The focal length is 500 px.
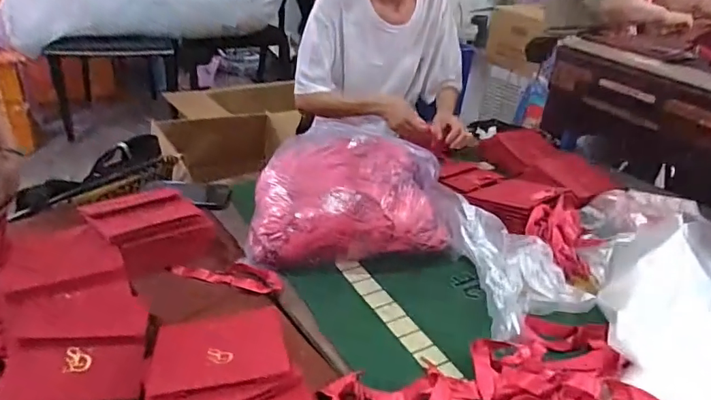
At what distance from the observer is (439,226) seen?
833mm

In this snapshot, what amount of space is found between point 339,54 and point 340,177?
699 millimetres

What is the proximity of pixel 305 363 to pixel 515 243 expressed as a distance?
0.407m

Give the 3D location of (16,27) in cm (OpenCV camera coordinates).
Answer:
(-160.7, -81.9, 238.1)

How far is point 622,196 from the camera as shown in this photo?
1010mm

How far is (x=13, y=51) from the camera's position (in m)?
2.287

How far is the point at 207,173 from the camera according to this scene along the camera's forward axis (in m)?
1.766

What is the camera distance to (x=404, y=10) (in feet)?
4.487

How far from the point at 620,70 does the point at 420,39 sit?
53.2 centimetres

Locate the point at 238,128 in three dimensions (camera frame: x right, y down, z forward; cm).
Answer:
(-40.7, -24.8, 174.8)

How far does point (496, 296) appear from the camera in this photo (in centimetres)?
67.9

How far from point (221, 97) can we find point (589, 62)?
1.864 metres

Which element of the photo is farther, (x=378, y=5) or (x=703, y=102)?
(x=378, y=5)

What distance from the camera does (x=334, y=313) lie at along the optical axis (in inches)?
33.39

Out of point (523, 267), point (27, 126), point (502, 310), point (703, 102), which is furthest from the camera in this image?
point (27, 126)

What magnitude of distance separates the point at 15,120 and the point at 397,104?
1.921 metres

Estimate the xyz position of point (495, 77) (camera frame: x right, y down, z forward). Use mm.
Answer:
(754, -659, 2705)

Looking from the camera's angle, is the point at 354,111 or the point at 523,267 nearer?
the point at 523,267

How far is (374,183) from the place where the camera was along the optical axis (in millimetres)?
777

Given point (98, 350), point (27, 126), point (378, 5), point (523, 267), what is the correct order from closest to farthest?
point (98, 350) < point (523, 267) < point (378, 5) < point (27, 126)

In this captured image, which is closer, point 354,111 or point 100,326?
point 100,326

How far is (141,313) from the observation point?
68.1 cm

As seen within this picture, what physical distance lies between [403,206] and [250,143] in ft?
3.655
